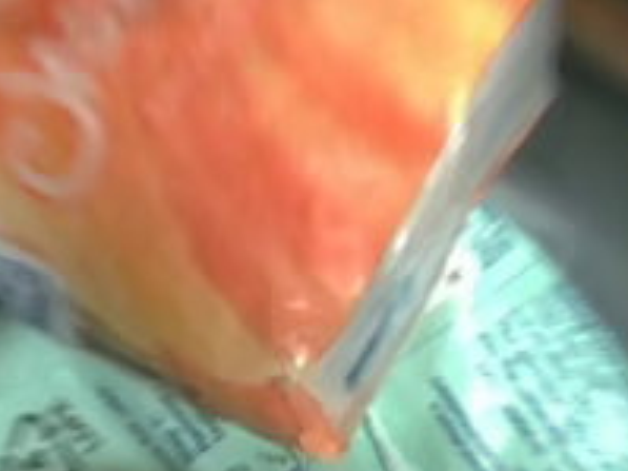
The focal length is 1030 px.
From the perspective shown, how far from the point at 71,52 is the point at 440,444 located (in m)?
0.069

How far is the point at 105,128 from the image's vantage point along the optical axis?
92mm

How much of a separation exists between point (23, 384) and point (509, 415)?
6.2cm

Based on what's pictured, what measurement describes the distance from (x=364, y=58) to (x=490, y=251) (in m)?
0.052

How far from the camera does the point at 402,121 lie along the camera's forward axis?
9.1 cm

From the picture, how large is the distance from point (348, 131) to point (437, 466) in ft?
0.186

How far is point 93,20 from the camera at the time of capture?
0.311ft

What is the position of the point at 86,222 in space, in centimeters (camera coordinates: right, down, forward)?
(-2.1, -0.1, 9.2)

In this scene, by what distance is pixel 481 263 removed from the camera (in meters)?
0.137

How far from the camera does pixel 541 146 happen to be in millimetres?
140

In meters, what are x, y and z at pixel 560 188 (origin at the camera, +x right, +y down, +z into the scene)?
(0.033, -0.006, 0.139)

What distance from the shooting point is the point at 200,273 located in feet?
0.293

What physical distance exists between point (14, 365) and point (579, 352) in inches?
2.88

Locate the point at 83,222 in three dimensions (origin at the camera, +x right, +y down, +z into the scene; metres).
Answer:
(-0.021, -0.001, 0.092)

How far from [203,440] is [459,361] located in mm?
34

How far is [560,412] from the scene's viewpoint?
0.134 m

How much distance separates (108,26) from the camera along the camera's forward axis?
95 mm

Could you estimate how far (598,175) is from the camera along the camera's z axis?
0.453ft
